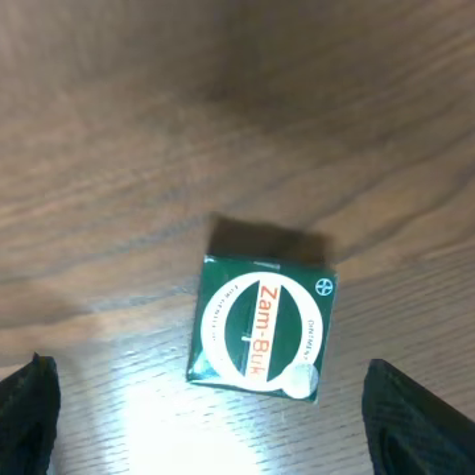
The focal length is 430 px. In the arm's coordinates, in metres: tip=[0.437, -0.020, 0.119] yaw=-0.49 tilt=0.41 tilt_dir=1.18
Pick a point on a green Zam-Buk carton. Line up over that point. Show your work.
Green Zam-Buk carton: at (263, 329)
Going straight down, the gripper lands at: (220, 306)
Gap right in the picture ≈ 0.019 m
Gap up in the picture ≈ -0.010 m
Picture right, in the arm's axes = (cos(yaw), sin(yaw)) = (cos(-0.49), sin(-0.49)) = (0.882, -0.471)
Picture up, in the arm's axes = (-sin(yaw), cos(yaw)) = (0.471, 0.882)
Move = gap right × picture right + gap up × picture up = 0.019 × (0.882, -0.471) + (-0.010) × (0.471, 0.882) = (0.012, -0.018) m
Goal = tip + move = (0.437, -0.020) + (0.012, -0.018) = (0.449, -0.038) m
Length of the move = √(0.012² + (-0.018)²) = 0.022 m
Lined up already (within 0.02 m)? 0.022 ≥ 0.02, so no
